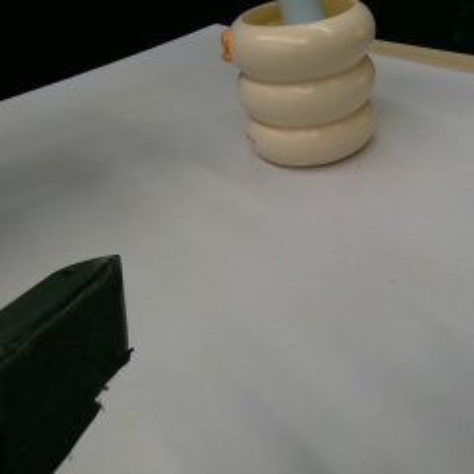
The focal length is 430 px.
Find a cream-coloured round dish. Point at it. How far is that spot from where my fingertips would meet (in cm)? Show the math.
Where the fingertips would meet: at (325, 262), depth: about 11.2 cm
Cream-coloured round dish: at (285, 54), depth: about 26.8 cm
Ahead = object depth - fingertip depth = 26.8 - 11.2 = 15.6 cm
Right of the fingertips: about -1.3 cm
Down from the fingertips: about -12.1 cm
Distance = sqrt(ahead^2 + right^2 + down^2) = sqrt(15.6^2 + (-1.3)^2 + (-12.1)^2) = 19.8 cm
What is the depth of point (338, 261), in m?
0.244
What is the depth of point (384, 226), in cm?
26.2
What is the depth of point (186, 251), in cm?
26.9
